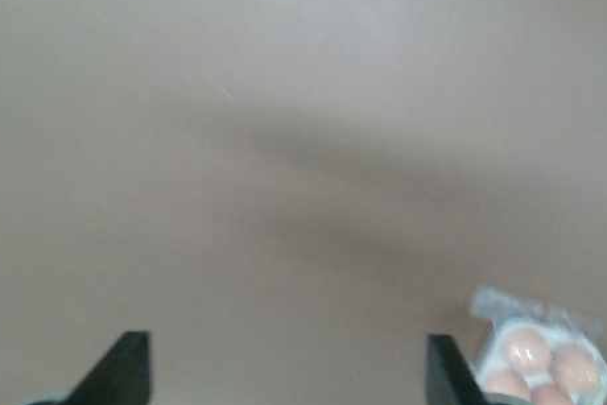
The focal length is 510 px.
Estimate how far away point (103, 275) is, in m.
0.52
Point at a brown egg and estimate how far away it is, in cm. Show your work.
Location: (524, 347)
Opposite edges: (515, 329), (537, 372)
Size in pixels = sqrt((537 - 515)^2 + (372 - 329)^2) = 48 px
Real size: about 4.4 cm
Depth = focal length * real size / size in pixels = 510 * 4.4 / 48 = 46.8 cm
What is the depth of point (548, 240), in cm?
49.5
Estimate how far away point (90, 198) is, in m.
0.50
